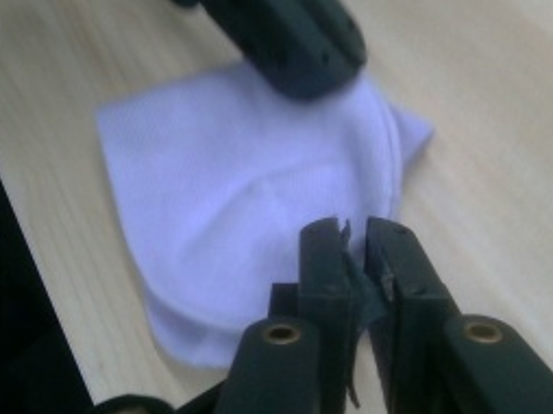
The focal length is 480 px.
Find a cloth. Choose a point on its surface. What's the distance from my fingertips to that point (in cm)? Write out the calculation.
Where the fingertips would meet: at (345, 251), depth ≈ 11.2 cm
Cloth: at (240, 164), depth ≈ 13.7 cm
Ahead = object depth - fingertip depth = 13.7 - 11.2 = 2.5 cm
Right of the fingertips ≈ -2.8 cm
Down from the fingertips ≈ -2.4 cm
Distance = sqrt(ahead^2 + right^2 + down^2) = sqrt(2.5^2 + (-2.8)^2 + (-2.4)^2) = 4.5 cm
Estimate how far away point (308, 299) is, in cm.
7.1
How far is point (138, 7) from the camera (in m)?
0.188
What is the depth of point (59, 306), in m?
0.139
